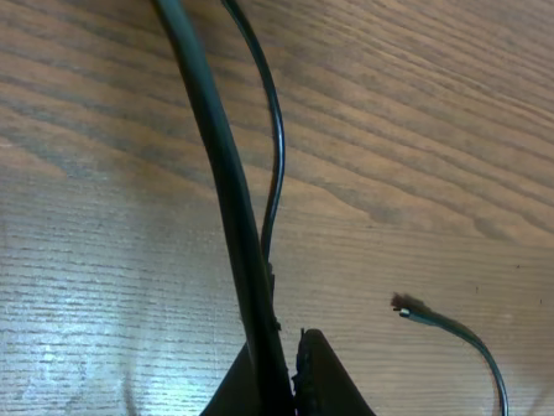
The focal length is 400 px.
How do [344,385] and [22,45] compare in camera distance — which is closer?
[344,385]

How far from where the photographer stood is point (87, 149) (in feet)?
0.601

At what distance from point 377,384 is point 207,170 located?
172 millimetres

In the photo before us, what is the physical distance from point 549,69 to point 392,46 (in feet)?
0.411

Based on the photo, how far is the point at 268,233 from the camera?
216 millimetres

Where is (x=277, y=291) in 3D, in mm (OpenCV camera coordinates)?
(0, 46, 222)

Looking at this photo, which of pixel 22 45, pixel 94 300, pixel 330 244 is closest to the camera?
pixel 22 45

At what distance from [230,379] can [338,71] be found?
185mm

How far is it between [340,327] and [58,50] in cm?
20.2

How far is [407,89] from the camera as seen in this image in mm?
232

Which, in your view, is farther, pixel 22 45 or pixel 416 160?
pixel 416 160

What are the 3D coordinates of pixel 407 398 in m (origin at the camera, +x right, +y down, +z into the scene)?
(0.086, 0.126, 0.261)

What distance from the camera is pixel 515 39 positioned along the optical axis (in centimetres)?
25.2

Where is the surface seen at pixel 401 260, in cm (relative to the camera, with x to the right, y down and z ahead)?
(7.7, 3.2, 24.5)

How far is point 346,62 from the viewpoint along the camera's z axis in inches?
8.57

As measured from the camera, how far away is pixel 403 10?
0.225m

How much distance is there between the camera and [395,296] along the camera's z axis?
0.247m

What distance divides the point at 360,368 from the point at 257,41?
19.7cm

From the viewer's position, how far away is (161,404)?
20.9 centimetres

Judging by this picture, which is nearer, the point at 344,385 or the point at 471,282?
the point at 344,385

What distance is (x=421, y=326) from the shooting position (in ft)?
0.843

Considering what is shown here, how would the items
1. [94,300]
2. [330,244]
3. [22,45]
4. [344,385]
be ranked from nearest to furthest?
[344,385], [22,45], [94,300], [330,244]

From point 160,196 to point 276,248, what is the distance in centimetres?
6.6
